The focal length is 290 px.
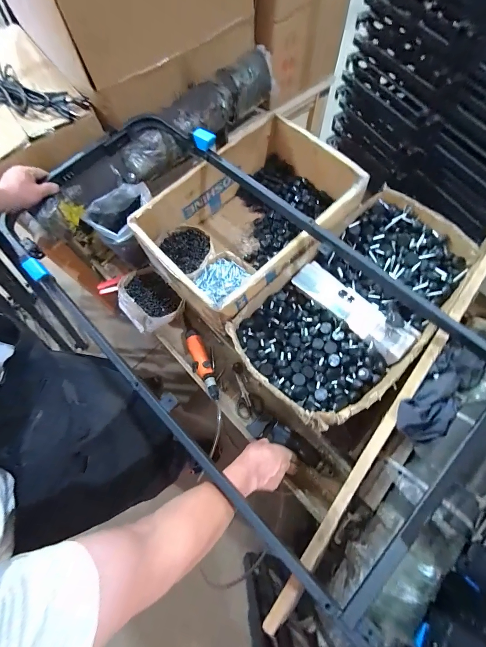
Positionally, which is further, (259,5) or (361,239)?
(259,5)

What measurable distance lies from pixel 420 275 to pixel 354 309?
0.20 m

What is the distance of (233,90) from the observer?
87.6 centimetres

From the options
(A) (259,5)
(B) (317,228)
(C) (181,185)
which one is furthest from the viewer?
(A) (259,5)

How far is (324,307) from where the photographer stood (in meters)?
0.71

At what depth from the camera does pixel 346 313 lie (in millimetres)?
703

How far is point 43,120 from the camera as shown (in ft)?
2.41

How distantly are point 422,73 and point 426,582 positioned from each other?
5.156ft

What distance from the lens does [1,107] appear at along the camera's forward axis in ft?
2.41

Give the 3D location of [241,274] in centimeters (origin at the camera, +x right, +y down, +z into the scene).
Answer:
(-0.3, -12.9, 77.3)

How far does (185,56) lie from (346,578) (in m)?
1.25

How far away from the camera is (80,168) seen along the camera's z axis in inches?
29.74

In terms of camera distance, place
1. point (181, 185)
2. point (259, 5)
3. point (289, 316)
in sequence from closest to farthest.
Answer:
1. point (289, 316)
2. point (181, 185)
3. point (259, 5)

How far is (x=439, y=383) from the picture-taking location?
0.54 meters

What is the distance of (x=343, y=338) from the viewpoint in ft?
2.25

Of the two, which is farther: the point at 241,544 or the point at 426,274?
the point at 241,544

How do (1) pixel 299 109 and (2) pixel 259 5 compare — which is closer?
(2) pixel 259 5

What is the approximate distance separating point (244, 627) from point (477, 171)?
1.99m

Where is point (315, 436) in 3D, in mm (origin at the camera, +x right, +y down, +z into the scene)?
(175, 271, 699)

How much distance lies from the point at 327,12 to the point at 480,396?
1.25m

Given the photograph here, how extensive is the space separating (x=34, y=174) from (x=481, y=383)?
3.376 feet

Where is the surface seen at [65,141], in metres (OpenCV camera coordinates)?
(-0.456, -0.467, 0.748)

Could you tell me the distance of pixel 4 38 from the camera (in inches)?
34.06
